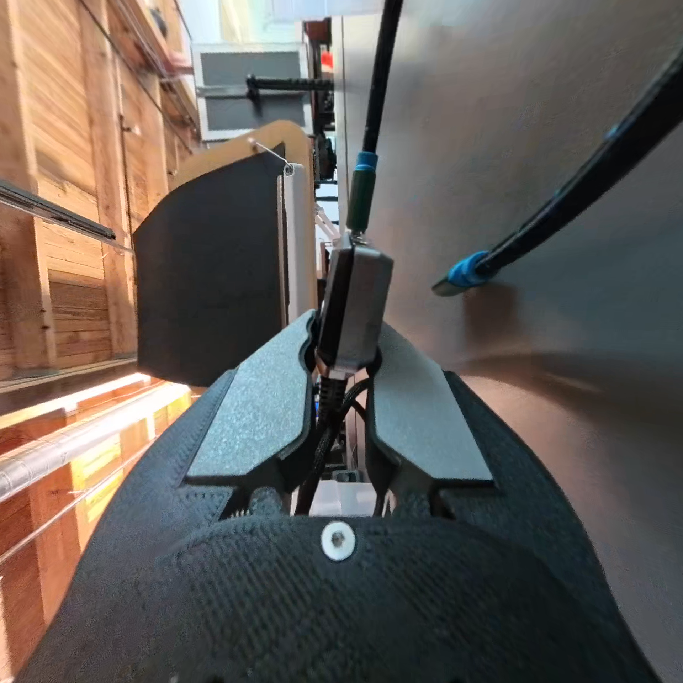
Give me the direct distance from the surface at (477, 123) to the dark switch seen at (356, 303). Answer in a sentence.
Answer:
In the real scene, the surface at (477, 123) and the dark switch seen at (356, 303) are separated by 10.4 cm, point to point.
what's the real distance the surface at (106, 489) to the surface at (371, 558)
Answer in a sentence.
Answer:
Taking depth into account, the surface at (106, 489) and the surface at (371, 558) are 489.3 cm apart.
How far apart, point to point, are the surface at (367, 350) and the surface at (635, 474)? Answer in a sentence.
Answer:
From the surface at (367, 350) to the surface at (635, 474) it is 7.1 cm.
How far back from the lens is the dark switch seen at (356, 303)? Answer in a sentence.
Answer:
The estimated depth of the dark switch seen at (356, 303) from the camera is 8.5 cm.
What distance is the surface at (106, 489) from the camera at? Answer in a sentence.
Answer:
By my estimate, the surface at (106, 489) is 354.6 cm from the camera.
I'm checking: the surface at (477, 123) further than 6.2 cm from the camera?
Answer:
yes
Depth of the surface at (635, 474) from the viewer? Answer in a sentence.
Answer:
The surface at (635, 474) sits 6.7 cm from the camera.
